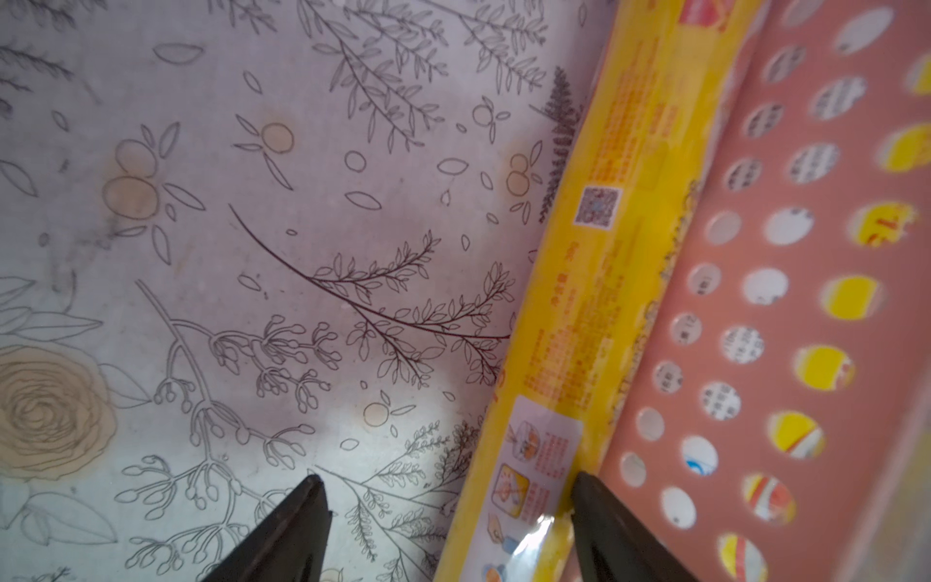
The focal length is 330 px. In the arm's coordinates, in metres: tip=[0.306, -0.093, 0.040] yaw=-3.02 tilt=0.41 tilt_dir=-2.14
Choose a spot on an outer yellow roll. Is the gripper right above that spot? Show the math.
Outer yellow roll: pixel (677, 61)
Spot straight below the gripper: (435, 428)
Gap right in the picture ≈ 0.054 m
Gap up in the picture ≈ 0.106 m
Picture right, in the arm's axes = (cos(yaw), sin(yaw)) = (cos(-3.02), sin(-3.02)) = (-0.993, -0.121)
Picture up, in the arm's axes = (-sin(yaw), cos(yaw)) = (0.121, -0.993)
Move = gap right · picture right + gap up · picture up = 0.054 · (-0.993, -0.121) + 0.106 · (0.121, -0.993) = (-0.041, -0.112) m
Target = tip + move = (0.306, -0.093) + (-0.041, -0.112) = (0.265, -0.205) m
Distance to move = √((-0.041)² + (-0.112)²) = 0.119 m
Lined up (within 0.02 m)? 0.119 ≥ 0.02, so no
